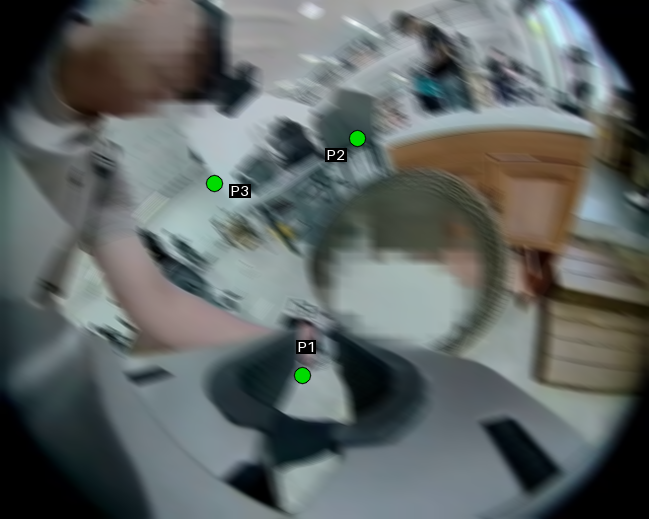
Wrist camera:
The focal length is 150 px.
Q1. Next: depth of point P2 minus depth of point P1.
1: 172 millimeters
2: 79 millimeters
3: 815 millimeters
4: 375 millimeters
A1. 4: 375 millimeters

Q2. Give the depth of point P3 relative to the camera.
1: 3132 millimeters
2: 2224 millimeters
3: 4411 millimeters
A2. 3: 4411 millimeters

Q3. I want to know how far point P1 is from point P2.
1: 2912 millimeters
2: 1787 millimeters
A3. 2: 1787 millimeters

